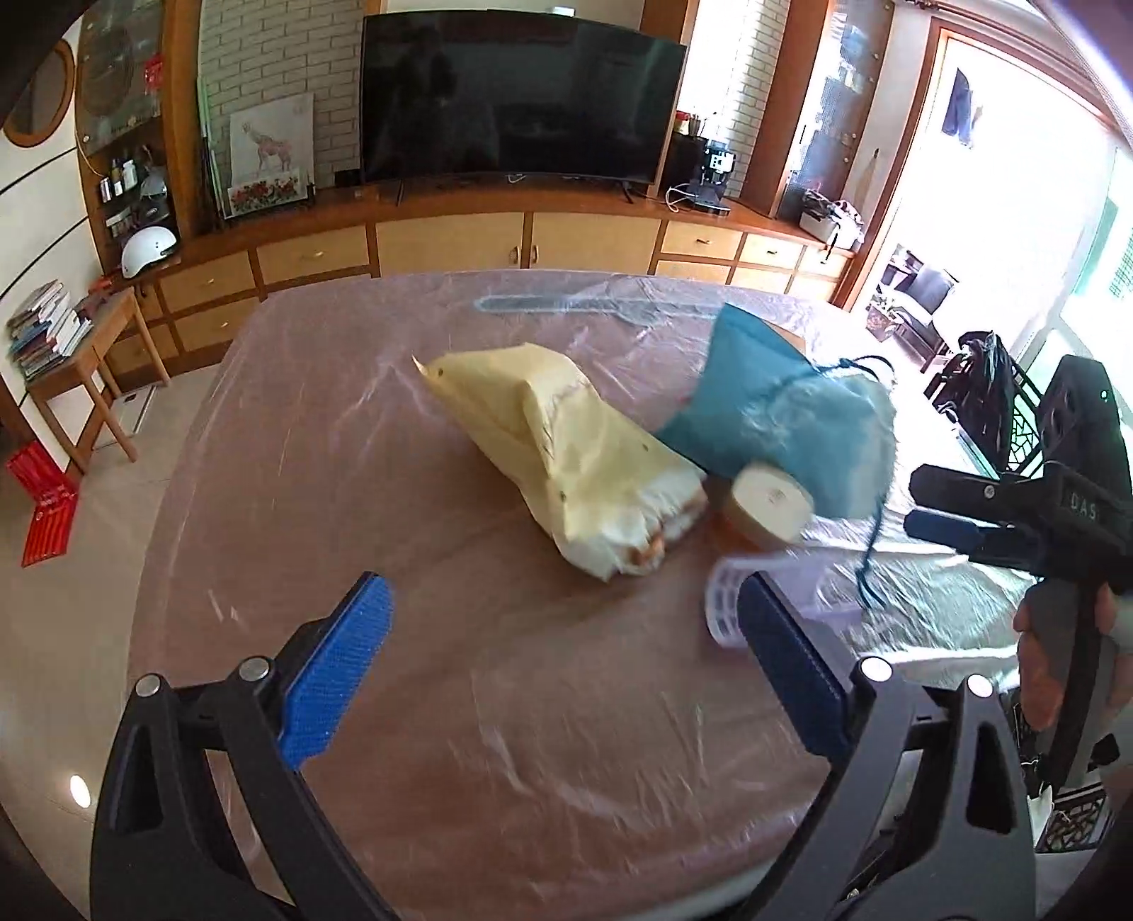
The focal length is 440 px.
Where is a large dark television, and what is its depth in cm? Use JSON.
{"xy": [438, 122], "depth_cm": 116.9}
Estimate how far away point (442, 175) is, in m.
1.347
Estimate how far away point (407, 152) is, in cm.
122.2
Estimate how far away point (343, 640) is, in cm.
8.1
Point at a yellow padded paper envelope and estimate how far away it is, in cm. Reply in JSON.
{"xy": [600, 484], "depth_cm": 18.1}
